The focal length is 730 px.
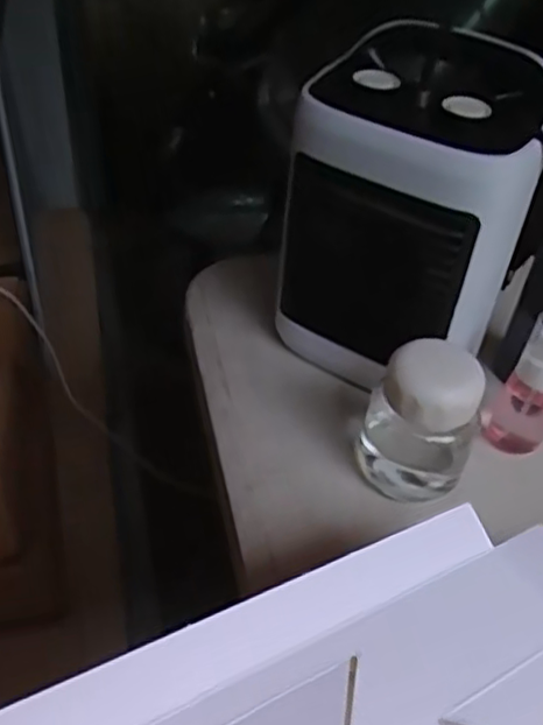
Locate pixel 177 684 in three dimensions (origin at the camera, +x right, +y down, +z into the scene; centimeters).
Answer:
(-3.9, 13.5, 30.6)

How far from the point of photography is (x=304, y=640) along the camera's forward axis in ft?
1.116

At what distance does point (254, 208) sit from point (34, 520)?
2.708 feet

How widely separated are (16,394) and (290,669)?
877 millimetres

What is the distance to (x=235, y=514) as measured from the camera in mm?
502

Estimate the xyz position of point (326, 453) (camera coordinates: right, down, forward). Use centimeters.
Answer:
(4.1, 6.8, 54.8)

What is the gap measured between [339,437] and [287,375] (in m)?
0.065

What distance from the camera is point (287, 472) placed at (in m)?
0.526

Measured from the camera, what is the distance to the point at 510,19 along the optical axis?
3.582 feet

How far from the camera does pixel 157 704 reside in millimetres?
299

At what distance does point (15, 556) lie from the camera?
43.21 inches

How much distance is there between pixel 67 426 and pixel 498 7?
0.914 m

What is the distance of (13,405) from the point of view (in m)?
1.096

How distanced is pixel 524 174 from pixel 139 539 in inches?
41.86

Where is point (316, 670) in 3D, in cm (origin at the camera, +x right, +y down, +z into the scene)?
(2.0, 13.9, 33.1)

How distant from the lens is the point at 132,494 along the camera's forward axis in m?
1.342

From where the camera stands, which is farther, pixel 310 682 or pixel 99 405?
pixel 99 405

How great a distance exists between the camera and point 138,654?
30.3 centimetres

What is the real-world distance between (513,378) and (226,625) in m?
0.312

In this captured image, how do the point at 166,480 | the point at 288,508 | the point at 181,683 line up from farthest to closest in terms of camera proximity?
the point at 166,480 → the point at 288,508 → the point at 181,683

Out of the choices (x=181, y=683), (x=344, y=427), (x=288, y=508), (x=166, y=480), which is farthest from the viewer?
(x=166, y=480)

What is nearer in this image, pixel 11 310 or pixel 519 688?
pixel 519 688

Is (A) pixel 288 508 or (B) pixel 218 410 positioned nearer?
(A) pixel 288 508
